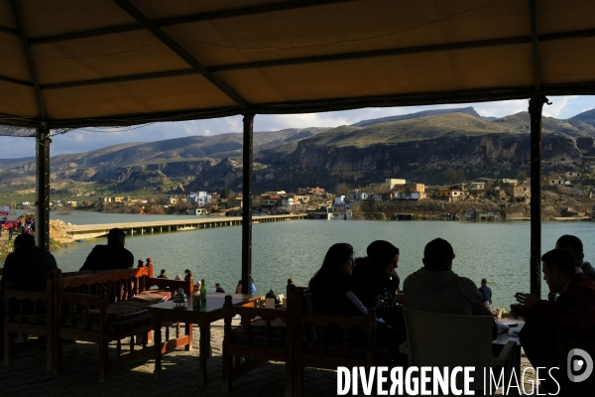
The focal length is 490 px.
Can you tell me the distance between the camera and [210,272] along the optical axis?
3259 cm

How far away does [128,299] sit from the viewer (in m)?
4.95

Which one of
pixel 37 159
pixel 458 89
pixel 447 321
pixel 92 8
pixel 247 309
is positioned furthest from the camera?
pixel 37 159

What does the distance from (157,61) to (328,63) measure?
192 centimetres

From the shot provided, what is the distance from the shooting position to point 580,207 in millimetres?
64875

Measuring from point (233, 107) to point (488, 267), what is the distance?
111 feet

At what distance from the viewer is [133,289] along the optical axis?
5102mm

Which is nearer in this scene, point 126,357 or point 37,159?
point 126,357

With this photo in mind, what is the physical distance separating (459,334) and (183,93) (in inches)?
185

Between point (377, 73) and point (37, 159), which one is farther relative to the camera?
point (37, 159)

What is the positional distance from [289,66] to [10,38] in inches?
122

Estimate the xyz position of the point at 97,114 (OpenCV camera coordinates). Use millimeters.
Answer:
(-2927, -1228, 7109)

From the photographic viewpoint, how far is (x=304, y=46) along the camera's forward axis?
4.91 meters

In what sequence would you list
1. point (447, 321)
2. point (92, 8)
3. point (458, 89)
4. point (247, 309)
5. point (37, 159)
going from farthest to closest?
point (37, 159) > point (458, 89) > point (92, 8) > point (247, 309) > point (447, 321)

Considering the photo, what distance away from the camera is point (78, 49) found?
5.34 meters

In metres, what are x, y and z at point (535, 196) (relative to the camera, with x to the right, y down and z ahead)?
(2.51, -0.03, 5.13)

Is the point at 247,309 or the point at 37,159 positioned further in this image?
the point at 37,159

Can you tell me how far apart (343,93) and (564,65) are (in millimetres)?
2299

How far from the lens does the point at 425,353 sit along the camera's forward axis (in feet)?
8.72

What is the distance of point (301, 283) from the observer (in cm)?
3028

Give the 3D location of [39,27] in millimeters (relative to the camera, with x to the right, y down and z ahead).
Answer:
(-2720, -1801, 5109)

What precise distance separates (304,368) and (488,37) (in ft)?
11.2

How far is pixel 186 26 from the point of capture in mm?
4770
